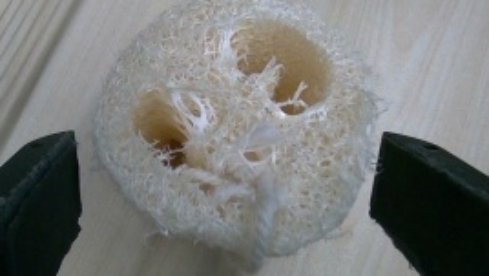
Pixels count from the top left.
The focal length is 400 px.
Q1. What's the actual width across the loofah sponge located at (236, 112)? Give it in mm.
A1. Approximately 58 millimeters.

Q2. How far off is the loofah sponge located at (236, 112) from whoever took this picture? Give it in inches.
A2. Looks like 3.3 inches.

